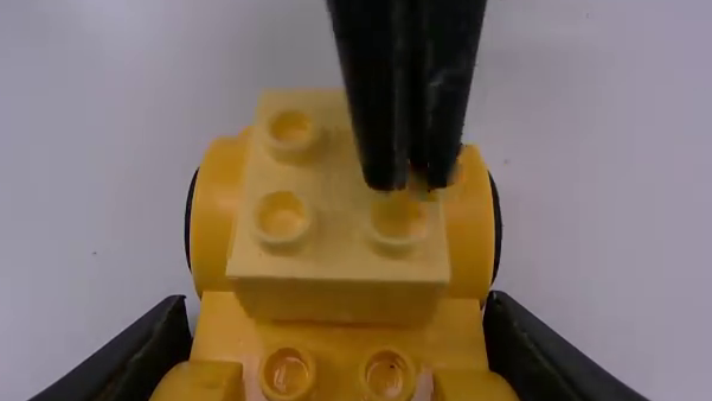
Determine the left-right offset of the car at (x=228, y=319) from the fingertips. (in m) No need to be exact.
left: 0.02 m
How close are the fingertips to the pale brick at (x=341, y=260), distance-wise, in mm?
around 31 mm
